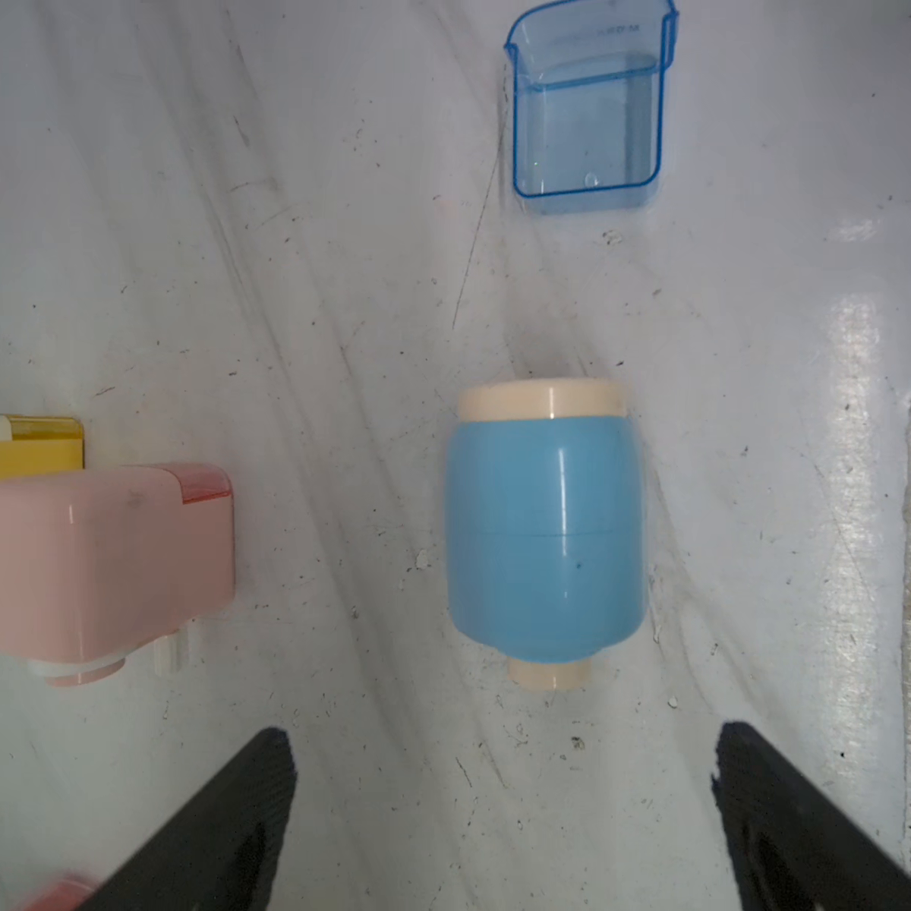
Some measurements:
Robot, is the pink pencil sharpener under 100 mm from your finger tips? Answer yes or no.
No.

